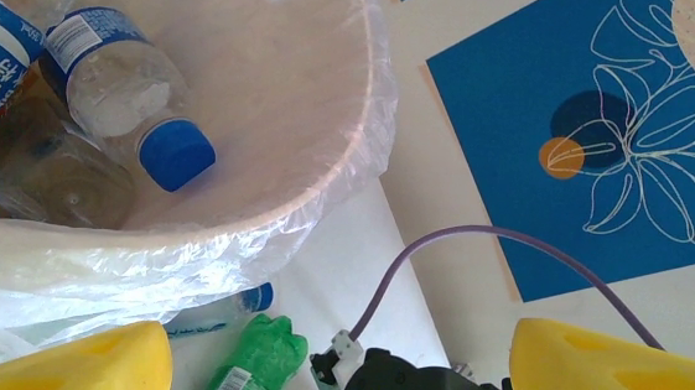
Not the length, the width: how wide is the labelled bottle at [123, 89] (centimetres)? Tell me briefly. Edge to edge, the labelled bottle at [123, 89] spans 5.5 cm.
How much jaw opening does the blue cap at [175, 152] require (centimetres)? Tell me briefly. The width across the blue cap at [175, 152] works out to 2.9 cm.
Please report the distance between the lens and the blue cap at [175, 152]. In centimetres, please. Tell me briefly. The distance from the camera to the blue cap at [175, 152] is 21.6 cm.
